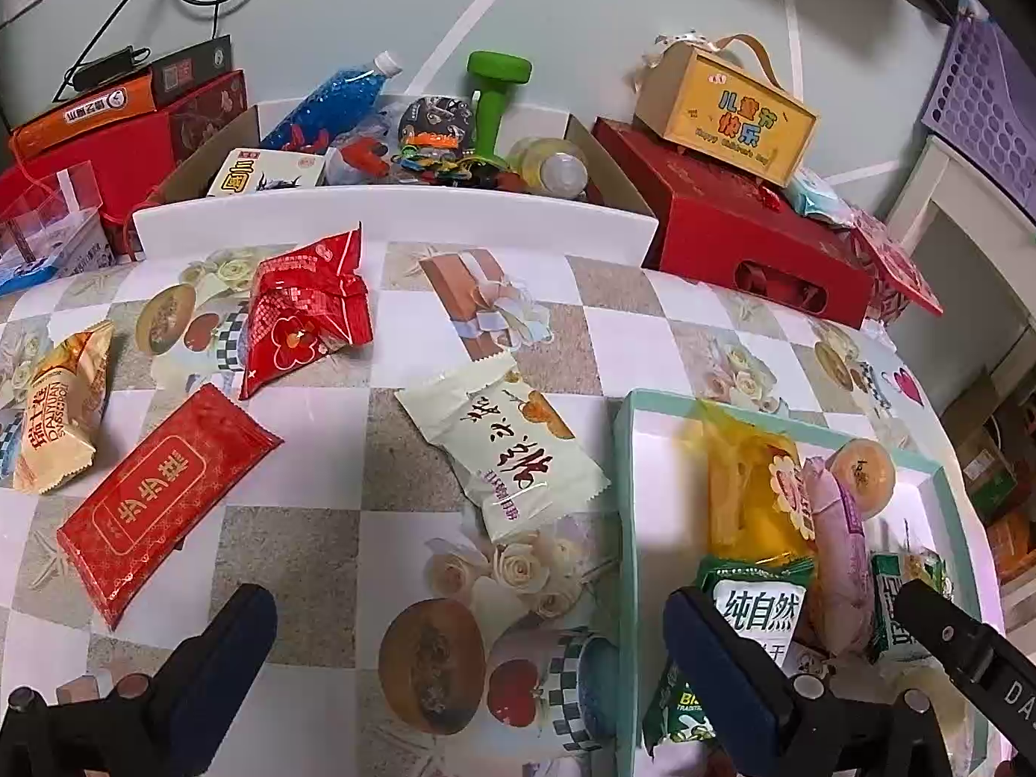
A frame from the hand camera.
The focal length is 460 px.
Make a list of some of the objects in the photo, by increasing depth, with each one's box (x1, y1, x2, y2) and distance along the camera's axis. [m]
1. green snack package: [642, 556, 814, 755], 0.123 m
2. pink wrapped snack: [802, 458, 874, 656], 0.142 m
3. red snack package: [57, 384, 282, 629], 0.155 m
4. yellow snack package: [699, 403, 815, 567], 0.159 m
5. red snack package: [240, 225, 372, 399], 0.183 m
6. white snack package: [396, 352, 610, 543], 0.191 m
7. red cardboard box: [593, 118, 873, 328], 0.341 m
8. green dumbbell: [467, 51, 532, 166], 0.374 m
9. blue plastic bottle: [260, 51, 402, 150], 0.376 m

